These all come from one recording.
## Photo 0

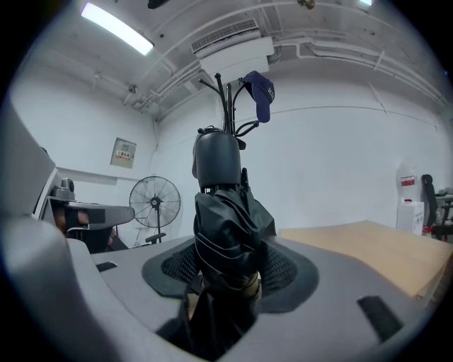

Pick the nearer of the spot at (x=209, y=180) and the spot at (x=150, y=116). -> I'd say the spot at (x=209, y=180).
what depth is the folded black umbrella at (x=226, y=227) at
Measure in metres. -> Depth: 0.076 m.
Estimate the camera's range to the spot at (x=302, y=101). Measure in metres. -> About 1.065 m from the camera.
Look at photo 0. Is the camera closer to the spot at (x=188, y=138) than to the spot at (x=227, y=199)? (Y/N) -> N
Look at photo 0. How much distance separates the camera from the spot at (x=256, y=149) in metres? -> 1.270 m or so.
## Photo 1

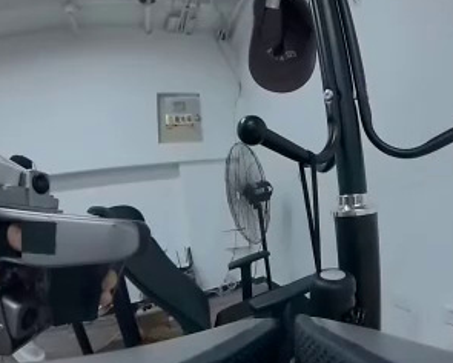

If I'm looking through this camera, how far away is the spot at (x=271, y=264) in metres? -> Approximately 2.372 m.
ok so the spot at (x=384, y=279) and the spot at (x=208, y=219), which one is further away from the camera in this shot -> My answer is the spot at (x=208, y=219).
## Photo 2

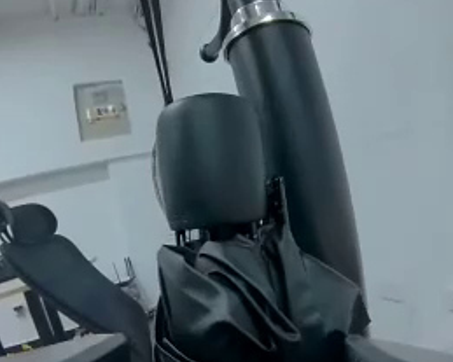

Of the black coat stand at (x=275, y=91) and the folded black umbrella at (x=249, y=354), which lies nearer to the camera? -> The folded black umbrella is closer.
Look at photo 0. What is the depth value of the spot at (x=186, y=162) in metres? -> Looks like 1.768 m.
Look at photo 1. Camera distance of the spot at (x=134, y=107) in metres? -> It's roughly 2.526 m from the lens.
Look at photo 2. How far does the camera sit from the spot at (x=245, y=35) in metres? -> Approximately 0.133 m.
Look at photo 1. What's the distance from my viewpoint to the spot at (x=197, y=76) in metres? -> The depth is 2.770 m.
